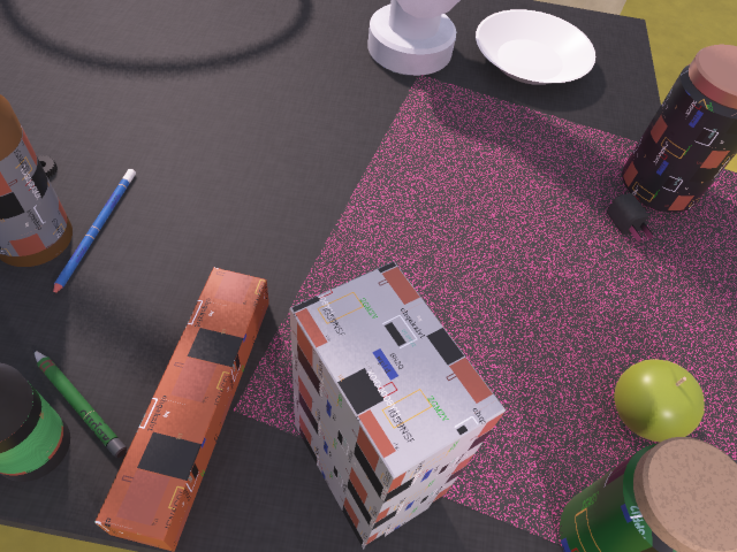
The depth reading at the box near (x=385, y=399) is 276 mm.
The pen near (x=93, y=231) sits 512 mm from the camera.
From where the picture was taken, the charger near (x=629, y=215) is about 552 mm away.
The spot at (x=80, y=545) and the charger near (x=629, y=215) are 930 mm apart.
